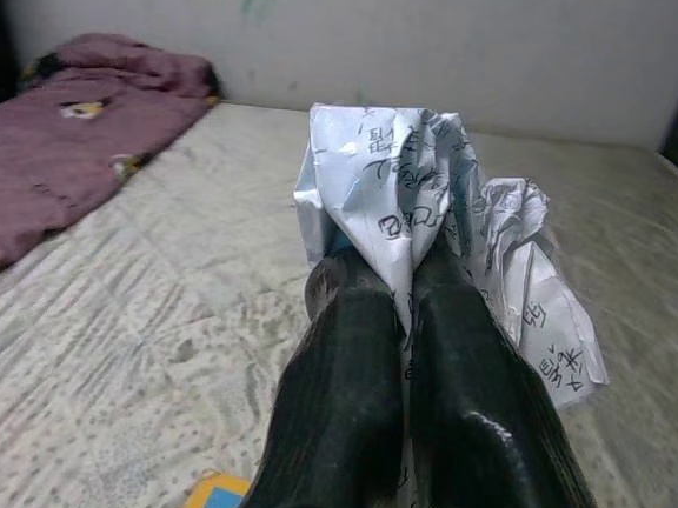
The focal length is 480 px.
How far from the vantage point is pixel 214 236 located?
0.789 m

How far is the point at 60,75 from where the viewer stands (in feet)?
4.100

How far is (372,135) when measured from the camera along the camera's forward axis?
8.5 centimetres

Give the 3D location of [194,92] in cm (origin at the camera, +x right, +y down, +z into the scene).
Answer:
(-36.8, -41.5, 122.4)

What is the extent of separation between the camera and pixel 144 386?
539 millimetres

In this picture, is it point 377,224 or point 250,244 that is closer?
point 377,224

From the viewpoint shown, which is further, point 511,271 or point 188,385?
point 188,385

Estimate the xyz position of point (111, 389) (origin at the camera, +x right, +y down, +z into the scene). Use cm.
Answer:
(-24.9, 14.9, 53.2)

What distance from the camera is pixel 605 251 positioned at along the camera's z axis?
84.4cm

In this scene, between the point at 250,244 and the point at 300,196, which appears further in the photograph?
the point at 250,244

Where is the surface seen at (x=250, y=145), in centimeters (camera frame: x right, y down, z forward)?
(-20.3, -25.0, 109.5)

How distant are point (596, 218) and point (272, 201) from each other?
0.641 metres

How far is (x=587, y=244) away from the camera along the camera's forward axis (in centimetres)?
85.7

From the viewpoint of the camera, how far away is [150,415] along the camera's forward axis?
50.9 cm

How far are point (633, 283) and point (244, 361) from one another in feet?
2.085

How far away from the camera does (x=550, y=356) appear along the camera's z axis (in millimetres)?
113

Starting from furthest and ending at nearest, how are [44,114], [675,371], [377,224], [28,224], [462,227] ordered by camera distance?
[44,114] > [28,224] > [675,371] > [462,227] > [377,224]

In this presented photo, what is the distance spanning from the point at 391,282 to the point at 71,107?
50.04 inches

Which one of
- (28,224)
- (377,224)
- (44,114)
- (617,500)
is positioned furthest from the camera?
(44,114)

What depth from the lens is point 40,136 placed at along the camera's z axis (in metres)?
0.991

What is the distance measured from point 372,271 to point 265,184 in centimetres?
89.2

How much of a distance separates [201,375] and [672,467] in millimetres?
522

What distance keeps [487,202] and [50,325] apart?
64.0cm
